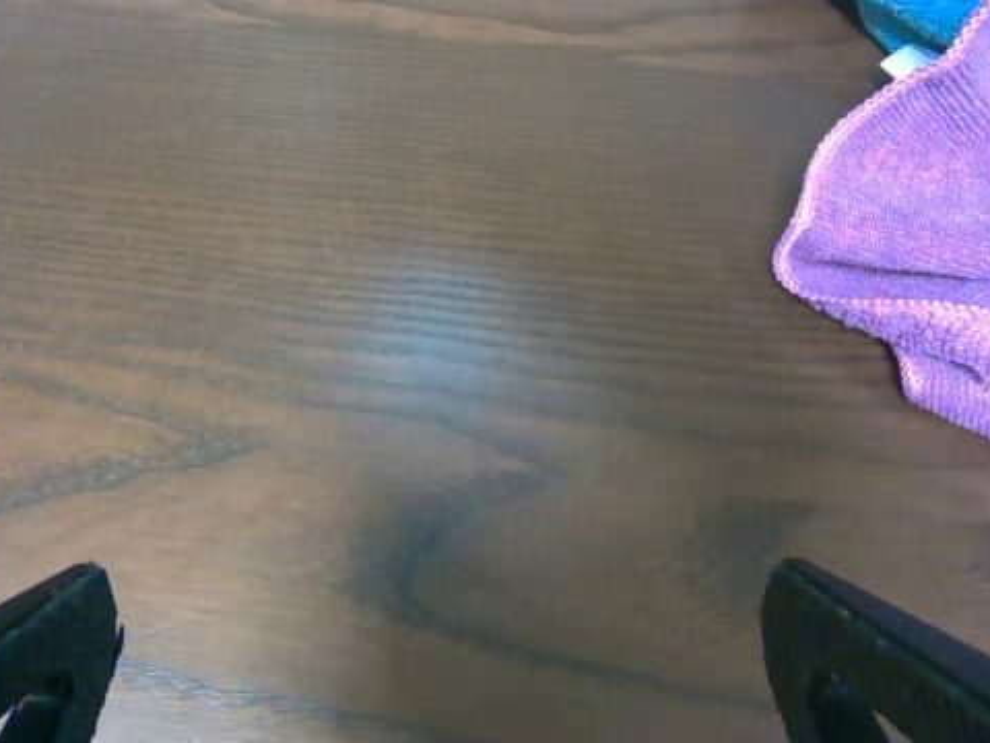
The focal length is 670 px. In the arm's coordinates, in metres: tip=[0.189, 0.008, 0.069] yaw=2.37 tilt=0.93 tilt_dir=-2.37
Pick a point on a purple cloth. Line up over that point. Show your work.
Purple cloth: pixel (937, 248)
Where the gripper would land: (418, 665)
Gap right in the image: about 0.157 m
Gap up in the image: about 0.115 m
Image right, in the arm's axes = (cos(yaw), sin(yaw)) = (cos(2.37), sin(2.37)) = (-0.717, 0.697)
Image up, in the arm's axes = (-sin(yaw), cos(yaw)) = (-0.697, -0.717)
Move = gap right * image right + gap up * image up = 0.157 * (-0.717, 0.697) + 0.115 * (-0.697, -0.717) = (-0.193, 0.027) m
New position = tip + move = (0.189, 0.008) + (-0.193, 0.027) = (-0.004, 0.035) m
Distance to move = sqrt((-0.193)^2 + 0.027^2) = 0.195 m
Already lined up (within 0.02 m)? 0.195 >= 0.02, so no
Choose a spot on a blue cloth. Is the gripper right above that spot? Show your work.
Blue cloth: pixel (896, 29)
Where the gripper would land: (418, 665)
Gap right in the image: about 0.183 m
Gap up in the image: about 0.226 m
Image right, in the arm's axes = (cos(yaw), sin(yaw)) = (cos(2.37), sin(2.37)) = (-0.717, 0.697)
Image up, in the arm's axes = (-sin(yaw), cos(yaw)) = (-0.697, -0.717)
Move = gap right * image right + gap up * image up = 0.183 * (-0.717, 0.697) + 0.226 * (-0.697, -0.717) = (-0.289, -0.034) m
New position = tip + move = (0.189, 0.008) + (-0.289, -0.034) = (-0.100, -0.026) m
Distance to move = sqrt((-0.289)^2 + (-0.034)^2) = 0.291 m
Lined up (within 0.02 m)? 0.291 >= 0.02, so no
